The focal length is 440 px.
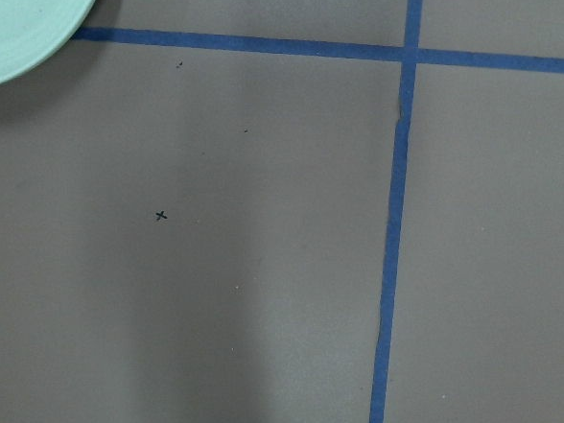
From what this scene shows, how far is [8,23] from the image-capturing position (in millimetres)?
301

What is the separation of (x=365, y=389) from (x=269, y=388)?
0.071m

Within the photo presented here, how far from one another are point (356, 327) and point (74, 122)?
0.250 meters

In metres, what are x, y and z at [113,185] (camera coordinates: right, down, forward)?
(-0.121, -0.019, 0.317)

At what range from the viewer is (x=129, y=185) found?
1.040ft

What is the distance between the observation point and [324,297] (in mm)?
322

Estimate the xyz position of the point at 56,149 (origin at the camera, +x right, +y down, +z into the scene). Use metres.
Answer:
(-0.162, -0.045, 0.315)

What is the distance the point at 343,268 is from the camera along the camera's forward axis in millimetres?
320

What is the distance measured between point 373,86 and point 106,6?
0.195 metres

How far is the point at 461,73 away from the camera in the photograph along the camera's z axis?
0.310 meters

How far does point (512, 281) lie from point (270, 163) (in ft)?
0.633

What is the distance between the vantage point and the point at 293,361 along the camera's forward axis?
1.068 feet

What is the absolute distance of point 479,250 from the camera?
0.319 m

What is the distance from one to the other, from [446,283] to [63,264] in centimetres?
27.7

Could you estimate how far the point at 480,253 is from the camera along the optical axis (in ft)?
1.047

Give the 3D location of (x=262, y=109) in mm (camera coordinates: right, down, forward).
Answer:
(-14, -72, 313)

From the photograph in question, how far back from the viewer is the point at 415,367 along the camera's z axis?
1.067ft

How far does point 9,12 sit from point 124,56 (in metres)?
0.082
